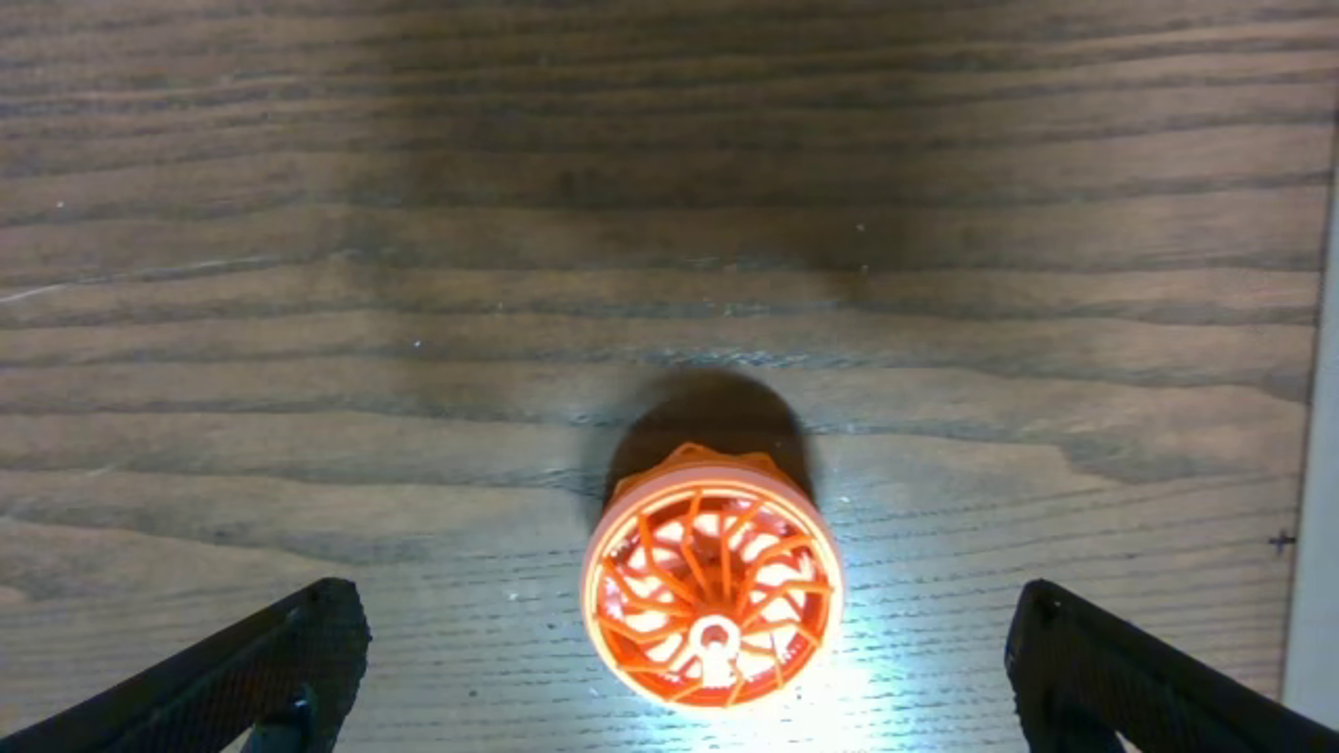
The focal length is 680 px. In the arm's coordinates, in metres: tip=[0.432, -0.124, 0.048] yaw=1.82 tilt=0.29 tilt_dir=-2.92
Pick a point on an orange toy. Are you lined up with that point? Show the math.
Orange toy: pixel (714, 584)
Spot straight below the gripper: (669, 529)
Offset right in the picture ≈ 0.008 m
Offset up in the picture ≈ -0.009 m
Picture right, in the arm's axes = (cos(yaw), sin(yaw)) = (cos(1.82), sin(1.82)) = (-0.247, 0.969)
Picture up, in the arm's axes = (-sin(yaw), cos(yaw)) = (-0.969, -0.247)
Move = offset right × picture right + offset up × picture up = 0.008 × (-0.247, 0.969) + (-0.009) × (-0.969, -0.247) = (0.007, 0.010) m
New position = tip + move = (0.432, -0.124) + (0.007, 0.010) = (0.439, -0.114) m
Distance to move = √(0.007² + 0.010²) = 0.012 m
Lined up (within 0.02 m)? 0.012 < 0.02, so yes
